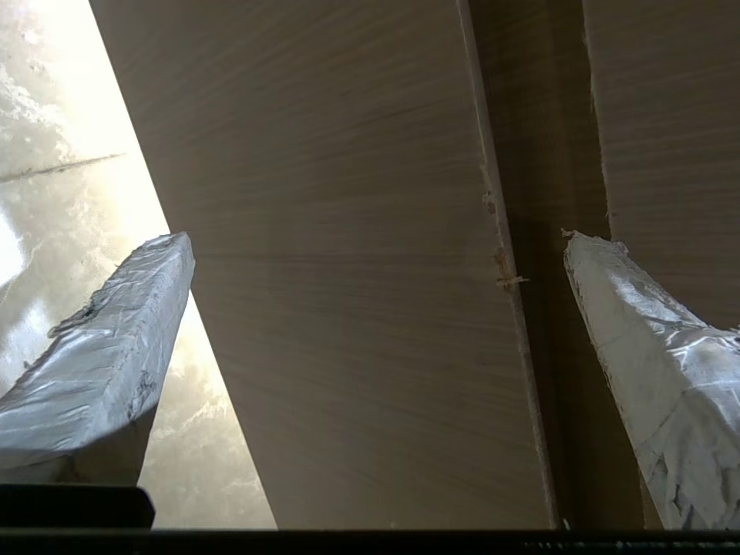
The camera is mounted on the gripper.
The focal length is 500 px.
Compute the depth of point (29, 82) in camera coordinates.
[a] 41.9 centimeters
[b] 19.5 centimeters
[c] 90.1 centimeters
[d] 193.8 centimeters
a
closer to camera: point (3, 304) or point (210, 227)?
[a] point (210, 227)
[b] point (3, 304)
a
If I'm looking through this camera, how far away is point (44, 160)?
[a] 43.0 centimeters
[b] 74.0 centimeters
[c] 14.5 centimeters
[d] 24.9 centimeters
a
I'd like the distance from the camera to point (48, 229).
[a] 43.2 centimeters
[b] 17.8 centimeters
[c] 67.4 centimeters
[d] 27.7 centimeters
a
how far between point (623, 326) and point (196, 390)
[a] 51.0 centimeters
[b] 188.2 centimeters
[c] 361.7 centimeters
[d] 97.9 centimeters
a
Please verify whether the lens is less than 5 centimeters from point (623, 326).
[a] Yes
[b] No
b
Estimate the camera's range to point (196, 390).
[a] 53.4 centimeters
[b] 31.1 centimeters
a
